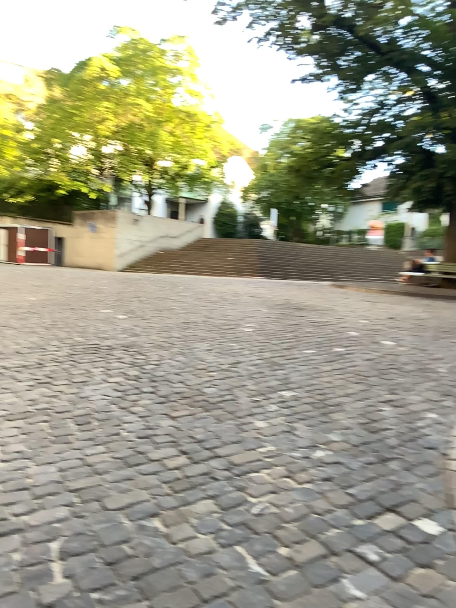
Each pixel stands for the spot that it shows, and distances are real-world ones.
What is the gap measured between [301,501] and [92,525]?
1083 millimetres

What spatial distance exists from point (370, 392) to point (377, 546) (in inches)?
90.1

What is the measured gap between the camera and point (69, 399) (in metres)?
3.98

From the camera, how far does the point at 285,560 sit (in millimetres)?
2191

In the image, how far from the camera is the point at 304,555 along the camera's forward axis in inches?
88.0

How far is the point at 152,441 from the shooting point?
3.30 m

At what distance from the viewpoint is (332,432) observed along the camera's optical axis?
363 cm

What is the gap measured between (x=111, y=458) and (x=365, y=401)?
7.40 feet

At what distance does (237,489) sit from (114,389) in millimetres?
1845

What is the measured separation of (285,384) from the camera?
4656 millimetres

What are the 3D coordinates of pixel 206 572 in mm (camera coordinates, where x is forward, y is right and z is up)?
(2074, -84, -1131)

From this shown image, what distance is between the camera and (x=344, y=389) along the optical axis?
15.0ft

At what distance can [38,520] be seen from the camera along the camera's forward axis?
235 centimetres

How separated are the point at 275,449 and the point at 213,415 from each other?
668 mm

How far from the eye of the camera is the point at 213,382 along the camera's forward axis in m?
4.63

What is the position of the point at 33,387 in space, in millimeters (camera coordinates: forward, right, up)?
(4199, -1614, -748)

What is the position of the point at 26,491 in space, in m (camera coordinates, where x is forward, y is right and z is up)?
(2.58, -1.03, -1.00)

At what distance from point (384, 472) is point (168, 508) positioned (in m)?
1.36
